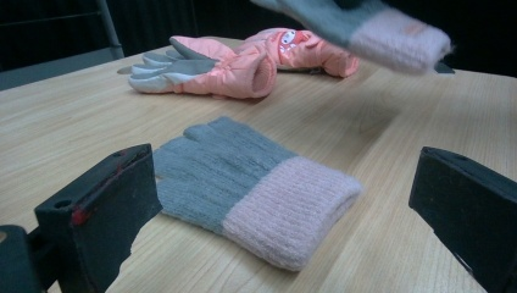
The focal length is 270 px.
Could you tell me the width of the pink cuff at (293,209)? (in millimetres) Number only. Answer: 52
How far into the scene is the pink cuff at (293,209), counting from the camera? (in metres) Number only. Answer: 0.151
